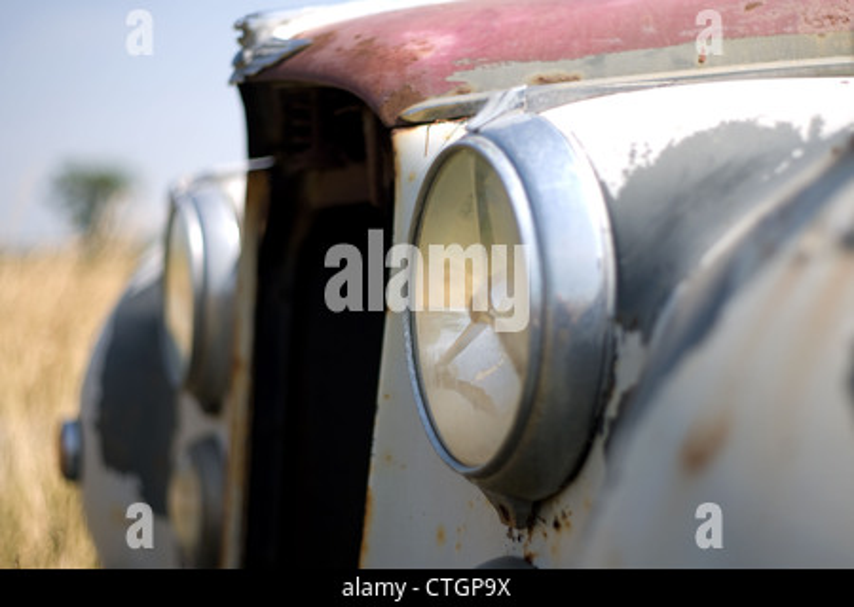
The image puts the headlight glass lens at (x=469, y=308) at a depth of 95.9 centimetres.
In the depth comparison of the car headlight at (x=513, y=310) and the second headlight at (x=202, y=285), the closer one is the car headlight.
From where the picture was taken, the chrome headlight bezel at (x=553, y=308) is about 87.3 centimetres away.
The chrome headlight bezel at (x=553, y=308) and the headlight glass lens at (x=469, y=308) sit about 9.5 centimetres from each other.
